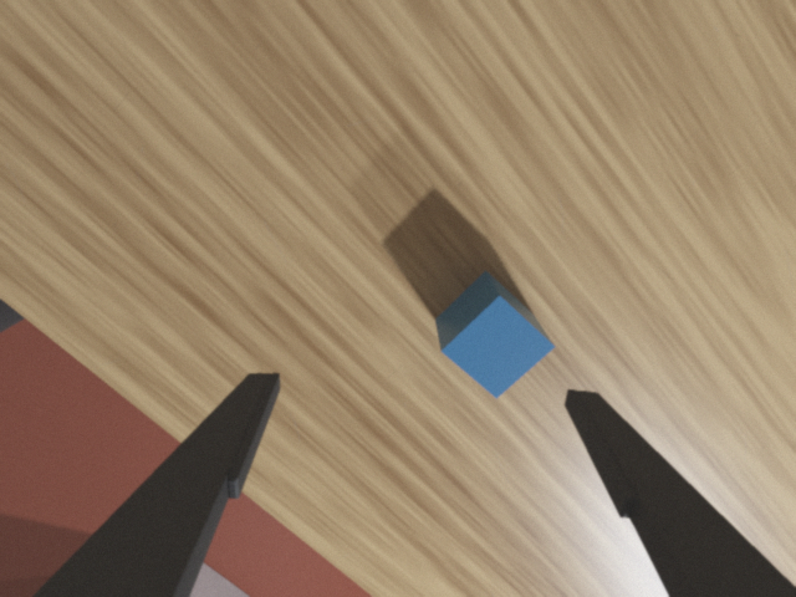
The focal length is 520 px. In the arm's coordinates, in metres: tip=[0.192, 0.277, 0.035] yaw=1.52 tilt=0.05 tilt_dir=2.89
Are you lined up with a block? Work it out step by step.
Block: pixel (491, 335)
Spot straight below the gripper: (409, 253)
Error right in the image ≈ 0.034 m
Error up in the image ≈ -0.023 m
Image right, in the arm's axes = (cos(yaw), sin(yaw)) = (cos(1.52), sin(1.52)) = (0.051, 0.999)
Image up, in the arm's axes = (-sin(yaw), cos(yaw)) = (-0.999, 0.051)
Move = error right × image right + error up × image up = 0.034 × (0.051, 0.999) + (-0.023) × (-0.999, 0.051) = (0.025, 0.033) m
New position = tip + move = (0.192, 0.277) + (0.025, 0.033) = (0.217, 0.310) m
Length of the move = √(0.025² + 0.033²) = 0.041 m
Lined up (within 0.02 m)? 0.041 ≥ 0.02, so no
